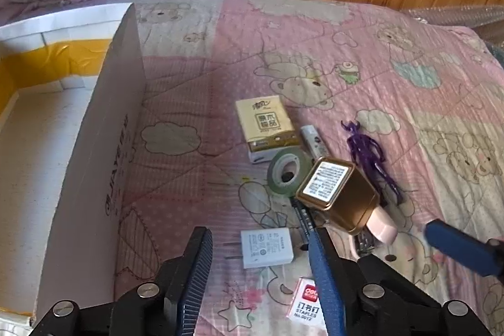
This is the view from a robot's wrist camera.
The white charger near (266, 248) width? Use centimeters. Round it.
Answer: 4 cm
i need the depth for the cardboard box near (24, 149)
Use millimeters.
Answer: 278 mm
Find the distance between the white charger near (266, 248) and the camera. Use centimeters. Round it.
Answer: 24 cm
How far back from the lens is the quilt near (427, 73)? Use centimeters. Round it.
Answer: 46 cm
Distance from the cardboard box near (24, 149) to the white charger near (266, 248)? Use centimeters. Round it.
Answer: 31 cm
